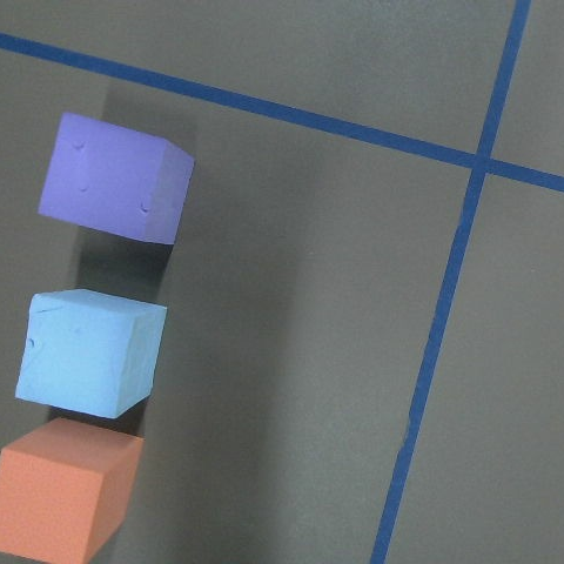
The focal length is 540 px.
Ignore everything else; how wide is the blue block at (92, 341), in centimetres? Roughly 7.8 centimetres
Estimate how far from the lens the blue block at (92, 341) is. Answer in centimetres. Roughly 31.2 centimetres
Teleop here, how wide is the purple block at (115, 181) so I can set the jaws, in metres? Roughly 0.081 metres
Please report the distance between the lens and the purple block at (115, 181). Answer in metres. Roughly 0.307 metres
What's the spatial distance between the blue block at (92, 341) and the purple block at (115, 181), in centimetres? Roughly 9.3 centimetres
